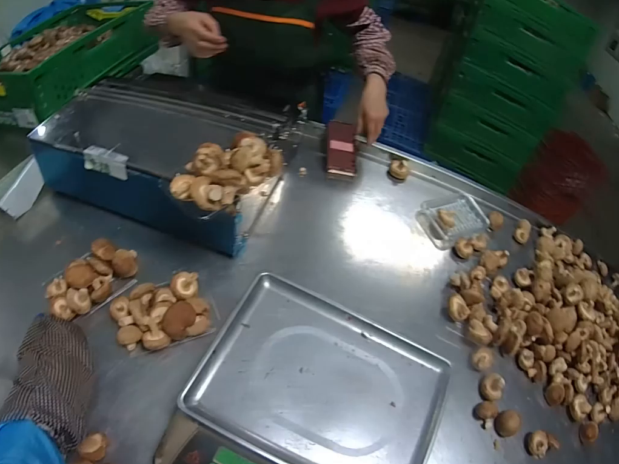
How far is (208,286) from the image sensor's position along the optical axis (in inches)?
26.70

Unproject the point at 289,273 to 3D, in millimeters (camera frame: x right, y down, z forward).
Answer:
(-38, 81, 718)

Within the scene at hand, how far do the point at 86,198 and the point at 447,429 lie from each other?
86.6 centimetres

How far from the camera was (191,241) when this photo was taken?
27.27 inches

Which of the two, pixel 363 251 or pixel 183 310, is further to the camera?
pixel 363 251

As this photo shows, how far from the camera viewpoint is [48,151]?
2.101 feet

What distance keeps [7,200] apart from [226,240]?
0.493 metres

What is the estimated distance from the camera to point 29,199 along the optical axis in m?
0.653

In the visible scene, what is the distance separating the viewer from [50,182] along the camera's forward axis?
0.720 meters

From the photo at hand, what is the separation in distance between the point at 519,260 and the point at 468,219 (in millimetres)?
178

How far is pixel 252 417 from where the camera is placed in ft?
1.389

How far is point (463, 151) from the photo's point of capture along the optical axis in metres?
1.851

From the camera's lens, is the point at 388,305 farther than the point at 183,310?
Yes

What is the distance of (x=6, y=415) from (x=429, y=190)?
0.953m

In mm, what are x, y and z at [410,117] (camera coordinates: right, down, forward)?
(618, -691, 2104)

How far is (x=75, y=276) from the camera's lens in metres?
0.527

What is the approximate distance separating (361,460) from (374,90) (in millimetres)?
761

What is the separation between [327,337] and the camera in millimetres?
518

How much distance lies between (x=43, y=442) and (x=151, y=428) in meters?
0.234

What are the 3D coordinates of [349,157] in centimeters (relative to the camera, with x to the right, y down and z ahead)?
(10.1, -18.4, 90.3)
